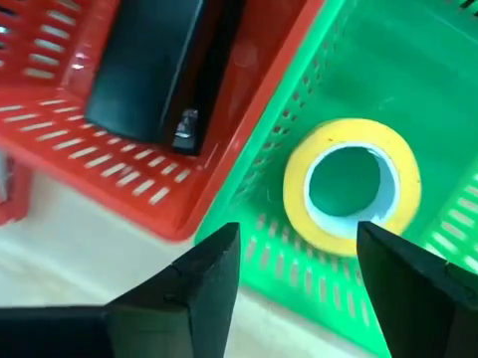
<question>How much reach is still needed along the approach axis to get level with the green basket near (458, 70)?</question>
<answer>Roughly 2.6 in.</answer>
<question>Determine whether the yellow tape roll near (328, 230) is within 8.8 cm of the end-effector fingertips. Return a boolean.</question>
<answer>True</answer>
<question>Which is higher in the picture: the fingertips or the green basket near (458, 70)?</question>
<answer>The green basket near (458, 70).</answer>
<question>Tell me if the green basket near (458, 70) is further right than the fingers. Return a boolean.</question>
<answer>True</answer>
